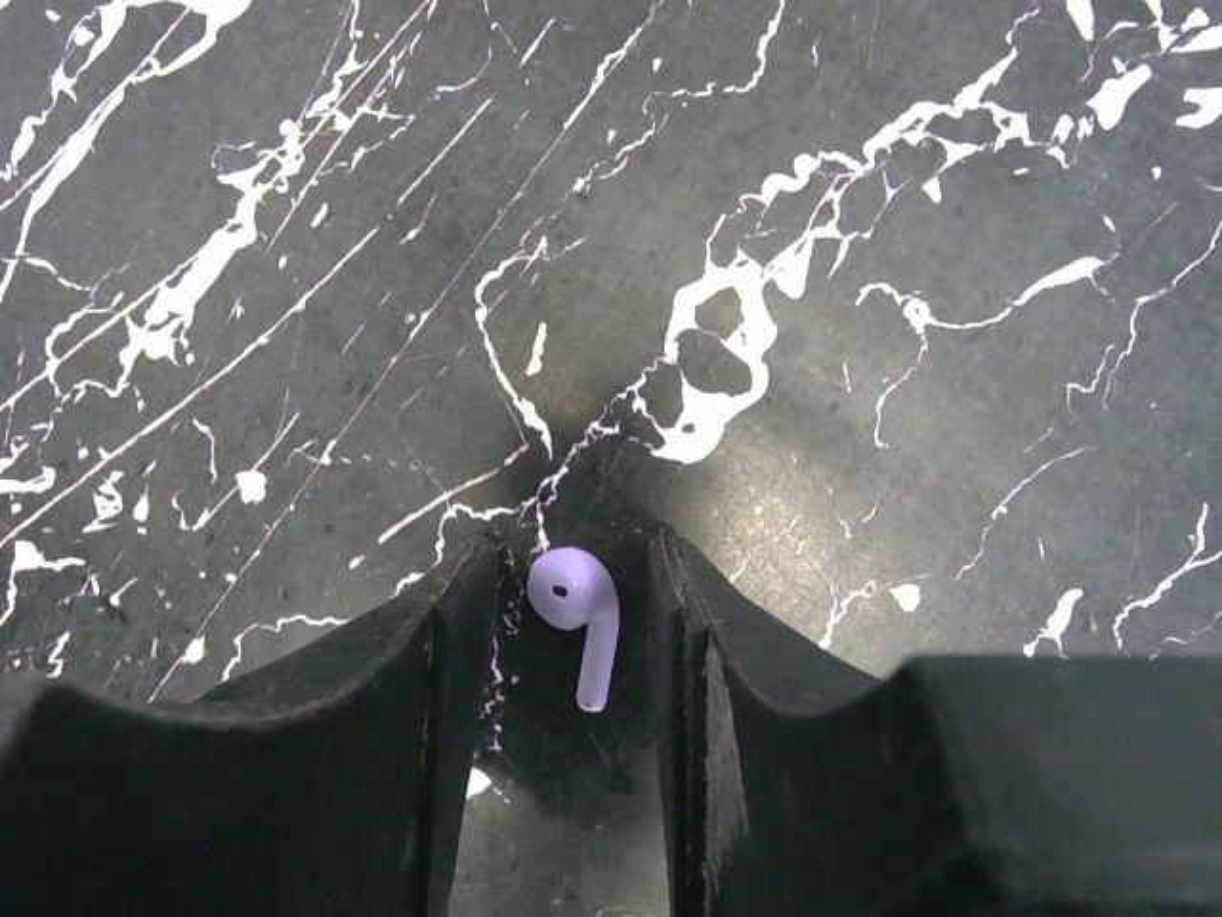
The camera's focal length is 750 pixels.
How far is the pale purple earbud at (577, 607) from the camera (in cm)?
15.5
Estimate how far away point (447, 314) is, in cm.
15.3
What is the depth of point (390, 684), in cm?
7.6
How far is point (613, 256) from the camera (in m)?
0.15
